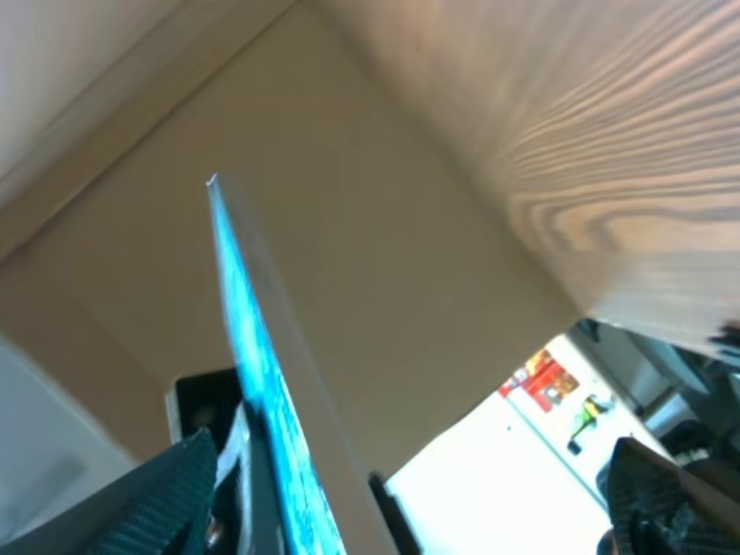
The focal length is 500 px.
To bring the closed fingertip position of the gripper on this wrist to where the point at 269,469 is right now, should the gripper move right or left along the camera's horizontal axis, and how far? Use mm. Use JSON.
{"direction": "left", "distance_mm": 35}

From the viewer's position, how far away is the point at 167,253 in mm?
806

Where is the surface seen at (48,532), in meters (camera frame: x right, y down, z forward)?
(-0.038, 0.031, 0.063)

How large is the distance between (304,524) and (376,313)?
2.214 ft

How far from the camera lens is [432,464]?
2.23 meters

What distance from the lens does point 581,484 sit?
2215 millimetres

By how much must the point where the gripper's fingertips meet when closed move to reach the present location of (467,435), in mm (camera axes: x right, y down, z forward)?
(436, 676, 2123)

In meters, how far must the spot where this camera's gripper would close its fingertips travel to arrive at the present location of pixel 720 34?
0.22

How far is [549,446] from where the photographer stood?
2.20 metres

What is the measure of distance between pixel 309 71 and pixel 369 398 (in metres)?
0.51

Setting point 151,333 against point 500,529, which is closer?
point 151,333

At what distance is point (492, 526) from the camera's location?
7.362 ft

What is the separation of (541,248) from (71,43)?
0.70m

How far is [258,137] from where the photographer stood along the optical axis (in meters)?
0.77

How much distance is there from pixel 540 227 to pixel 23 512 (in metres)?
2.45

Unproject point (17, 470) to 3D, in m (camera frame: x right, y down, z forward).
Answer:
(-1.418, 0.783, 2.132)

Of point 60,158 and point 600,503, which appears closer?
point 60,158

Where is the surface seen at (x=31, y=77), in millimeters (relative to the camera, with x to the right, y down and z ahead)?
(-446, -265, 696)

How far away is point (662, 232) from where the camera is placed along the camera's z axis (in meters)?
0.37

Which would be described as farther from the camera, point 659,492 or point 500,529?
point 500,529

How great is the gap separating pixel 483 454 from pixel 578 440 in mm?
423

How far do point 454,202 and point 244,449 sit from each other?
667mm

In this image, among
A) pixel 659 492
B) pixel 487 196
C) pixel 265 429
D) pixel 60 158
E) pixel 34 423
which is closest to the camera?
pixel 659 492

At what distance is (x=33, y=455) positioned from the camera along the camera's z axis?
2130 mm

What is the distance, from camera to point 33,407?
211.2cm

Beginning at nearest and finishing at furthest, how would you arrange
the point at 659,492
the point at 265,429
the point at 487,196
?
the point at 659,492 < the point at 265,429 < the point at 487,196

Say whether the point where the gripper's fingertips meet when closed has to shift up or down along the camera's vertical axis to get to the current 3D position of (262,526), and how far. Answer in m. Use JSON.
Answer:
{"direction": "down", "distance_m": 0.031}
